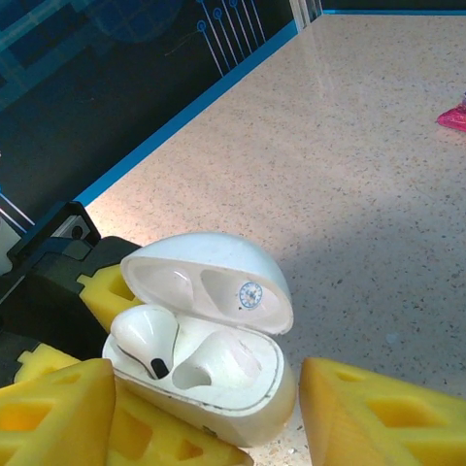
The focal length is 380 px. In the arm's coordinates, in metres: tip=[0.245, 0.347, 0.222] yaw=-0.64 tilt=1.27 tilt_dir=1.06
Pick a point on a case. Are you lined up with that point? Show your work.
Case: pixel (230, 383)
Going straight down, the gripper lands at: (206, 378)
Gap right in the picture ≈ 0.009 m
Gap up in the picture ≈ -0.007 m
Picture right, in the arm's axes = (cos(yaw), sin(yaw)) = (cos(-0.64), sin(-0.64)) = (0.802, -0.597)
Picture up, in the arm's axes = (-sin(yaw), cos(yaw)) = (0.597, 0.802)
Move = gap right * picture right + gap up * picture up = 0.009 * (0.802, -0.597) + (-0.007) * (0.597, 0.802) = (0.003, -0.011) m
Goal = tip + move = (0.245, 0.347) + (0.003, -0.011) = (0.248, 0.336) m
Length of the move = sqrt(0.003^2 + (-0.011)^2) = 0.011 m
Lined up (within 0.02 m)? 0.011 < 0.02, so yes
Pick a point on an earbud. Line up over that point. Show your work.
Earbud: pixel (146, 329)
Going straight down, the gripper lands at: (206, 378)
Gap right in the picture ≈ -0.010 m
Gap up in the picture ≈ 0.008 m
Picture right, in the arm's axes = (cos(yaw), sin(yaw)) = (cos(-0.64), sin(-0.64)) = (0.802, -0.597)
Picture up, in the arm's axes = (-sin(yaw), cos(yaw)) = (0.597, 0.802)
Move = gap right * picture right + gap up * picture up = -0.010 * (0.802, -0.597) + 0.008 * (0.597, 0.802) = (-0.003, 0.012) m
Goal = tip + move = (0.245, 0.347) + (-0.003, 0.012) = (0.242, 0.359) m
Length of the move = sqrt((-0.003)^2 + 0.012^2) = 0.012 m
Lined up already (within 0.02 m)? 0.012 < 0.02, so yes
